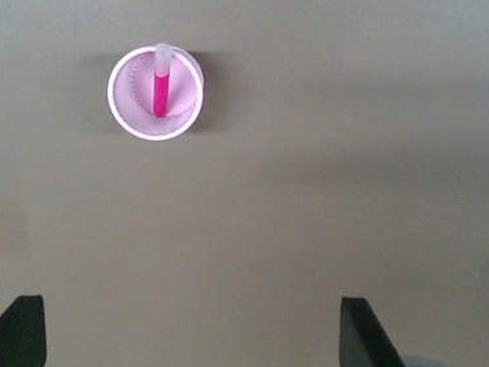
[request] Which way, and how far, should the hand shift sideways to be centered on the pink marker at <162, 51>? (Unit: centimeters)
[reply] left 4.8
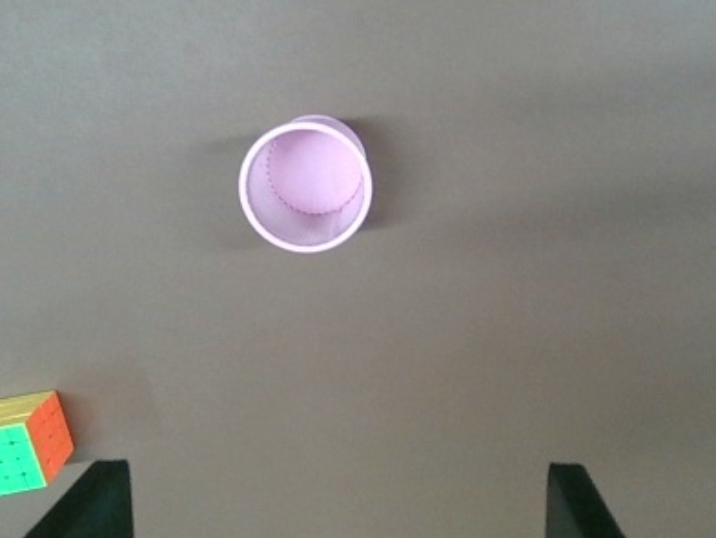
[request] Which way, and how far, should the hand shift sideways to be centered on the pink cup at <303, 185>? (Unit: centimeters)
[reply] left 5.6
